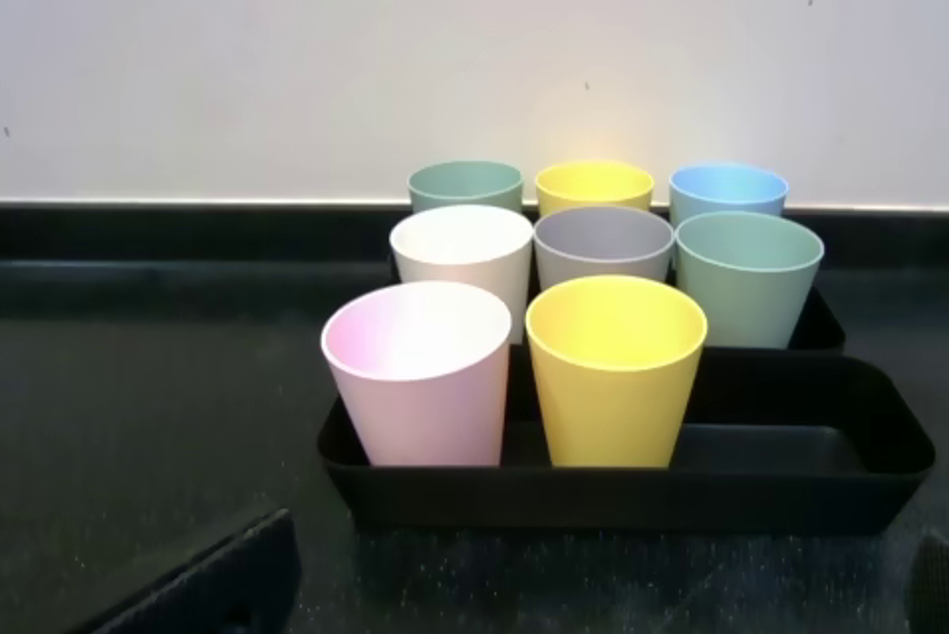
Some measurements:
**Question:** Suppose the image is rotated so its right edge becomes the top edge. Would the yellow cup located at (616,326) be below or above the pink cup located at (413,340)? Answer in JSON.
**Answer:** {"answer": "above"}

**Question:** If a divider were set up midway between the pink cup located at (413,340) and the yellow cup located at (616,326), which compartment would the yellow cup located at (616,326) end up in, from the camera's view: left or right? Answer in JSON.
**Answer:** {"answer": "right"}

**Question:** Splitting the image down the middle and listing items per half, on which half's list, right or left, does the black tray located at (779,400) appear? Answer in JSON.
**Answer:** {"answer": "right"}

